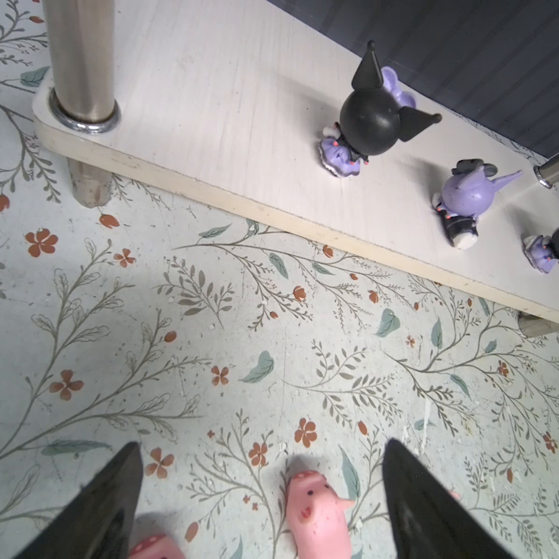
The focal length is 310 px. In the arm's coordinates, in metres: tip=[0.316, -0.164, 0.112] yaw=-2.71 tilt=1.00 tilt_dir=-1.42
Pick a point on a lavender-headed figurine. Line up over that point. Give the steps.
Lavender-headed figurine: at (465, 199)
Spot straight below the gripper: (188, 458)
Offset right in the image: about 0.165 m
Offset up in the image: about 0.153 m
Image right, in the arm's axes = (cos(yaw), sin(yaw)) = (cos(-2.71), sin(-2.71)) = (-0.908, -0.418)
Image up, in the arm's axes = (-sin(yaw), cos(yaw)) = (0.418, -0.908)
Move = offset right * image right + offset up * image up = 0.165 * (-0.908, -0.418) + 0.153 * (0.418, -0.908) = (-0.086, -0.208) m
New position = tip + move = (0.316, -0.164) + (-0.086, -0.208) = (0.230, -0.372) m
Length of the move = sqrt((-0.086)^2 + (-0.208)^2) = 0.225 m
Already lined up (within 0.02 m)? 0.225 >= 0.02, so no
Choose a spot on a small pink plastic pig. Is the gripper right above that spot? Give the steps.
Small pink plastic pig: at (316, 509)
Spot straight below the gripper: (188, 458)
Offset right in the image: about 0.067 m
Offset up in the image: about -0.023 m
Image right, in the arm's axes = (cos(yaw), sin(yaw)) = (cos(-2.71), sin(-2.71)) = (-0.908, -0.418)
Image up, in the arm's axes = (-sin(yaw), cos(yaw)) = (0.418, -0.908)
Move = offset right * image right + offset up * image up = 0.067 * (-0.908, -0.418) + (-0.023) * (0.418, -0.908) = (-0.070, -0.007) m
New position = tip + move = (0.316, -0.164) + (-0.070, -0.007) = (0.246, -0.171) m
Length of the move = sqrt((-0.070)^2 + (-0.007)^2) = 0.070 m
Lined up (within 0.02 m)? 0.070 >= 0.02, so no
